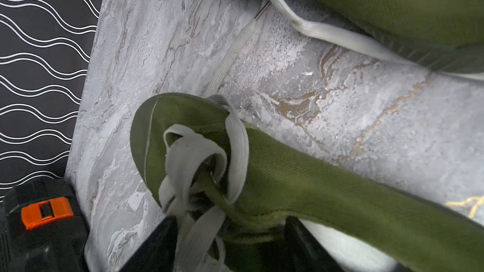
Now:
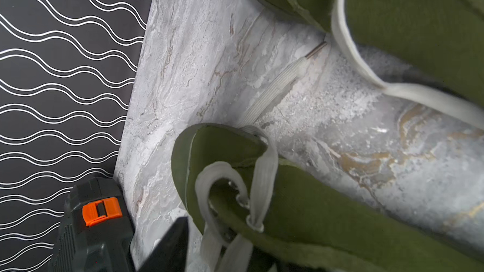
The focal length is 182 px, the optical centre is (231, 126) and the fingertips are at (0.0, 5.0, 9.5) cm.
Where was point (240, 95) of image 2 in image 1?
[193, 66]
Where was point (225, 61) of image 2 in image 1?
[178, 35]
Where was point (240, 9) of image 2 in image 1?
out of view
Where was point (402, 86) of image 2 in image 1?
[315, 24]
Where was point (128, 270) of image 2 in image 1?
out of view
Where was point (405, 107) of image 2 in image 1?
[323, 51]
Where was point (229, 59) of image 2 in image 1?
[182, 33]
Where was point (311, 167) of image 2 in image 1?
[256, 118]
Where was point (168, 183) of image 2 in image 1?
[125, 169]
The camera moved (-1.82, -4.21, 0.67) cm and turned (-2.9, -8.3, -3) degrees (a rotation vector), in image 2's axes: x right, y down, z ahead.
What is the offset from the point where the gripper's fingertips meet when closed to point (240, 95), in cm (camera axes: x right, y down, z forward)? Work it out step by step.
Same point in image 1: (193, 66)
Lens distortion: small
With the camera's turn undone = (193, 66) rotated by (2.9, 8.3, 3) degrees = (223, 56)
Parallax in y = 56 − 95 = -39 px
Pixels from centre = 56 − 126 = -70 px
Depth = (focal length × move down − pixels from centre × move ahead) ÷ parallax = (182 × (-4.21) − (-70) × 0.67) ÷ (-39) = (-766.22 − (-46.9)) ÷ (-39) = -719.32 ÷ (-39) = 18.4 cm
Right of the camera ≈ 0.9 cm
Down from the camera ≈ -2.9 cm
Offset = (right, down, depth) − fingertips = (0.9, -2.9, 18.4) − (0.0, 5.0, 9.5) = (0.9, -7.9, 8.9) cm
Between the fingers? no
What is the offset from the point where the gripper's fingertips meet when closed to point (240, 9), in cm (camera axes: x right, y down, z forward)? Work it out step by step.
Same point in image 1: out of view, so can't triangulate
Depth ≈ 19.4 cm
Right of the camera ≈ 1.0 cm
Down from the camera ≈ -11.7 cm
Offset = (right, down, depth) − fingertips = (1.0, -11.7, 19.4) − (0.0, 5.0, 9.5) = (1.0, -16.7, 9.9) cm
Between the fingers? no
